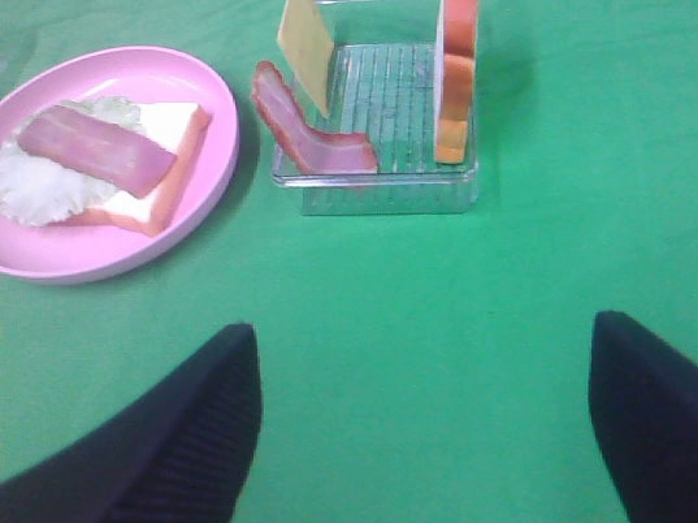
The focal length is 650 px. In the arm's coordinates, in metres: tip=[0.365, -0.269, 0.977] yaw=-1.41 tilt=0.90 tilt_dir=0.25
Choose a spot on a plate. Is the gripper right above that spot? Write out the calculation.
Plate: at (56, 255)
Going straight down, the gripper lands at: (456, 503)
Error right in the picture ≈ -0.263 m
Error up in the picture ≈ 0.156 m
Picture right, in the arm's axes = (cos(yaw), sin(yaw)) = (cos(-1.41), sin(-1.41)) = (0.160, -0.987)
Picture up, in the arm's axes = (-sin(yaw), cos(yaw)) = (0.987, 0.160)
Move = error right × picture right + error up × picture up = -0.263 × (0.160, -0.987) + 0.156 × (0.987, 0.160) = (0.112, 0.285) m
Goal = tip + move = (0.365, -0.269) + (0.112, 0.285) = (0.477, 0.016) m
Length of the move = √(0.112² + 0.285²) = 0.306 m
Lined up (within 0.02 m)? 0.306 ≥ 0.02, so no
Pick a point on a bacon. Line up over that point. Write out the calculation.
Bacon: at (91, 146)
Going straight down, the gripper lands at: (456, 503)
Error right in the picture ≈ -0.251 m
Error up in the picture ≈ 0.234 m
Picture right, in the arm's axes = (cos(yaw), sin(yaw)) = (cos(-1.41), sin(-1.41)) = (0.160, -0.987)
Picture up, in the arm's axes = (-sin(yaw), cos(yaw)) = (0.987, 0.160)
Move = error right × picture right + error up × picture up = -0.251 × (0.160, -0.987) + 0.234 × (0.987, 0.160) = (0.191, 0.285) m
Goal = tip + move = (0.365, -0.269) + (0.191, 0.285) = (0.556, 0.016) m
Length of the move = √(0.191² + 0.285²) = 0.343 m
Lined up to begin with (within 0.02 m)? 0.343 ≥ 0.02, so no
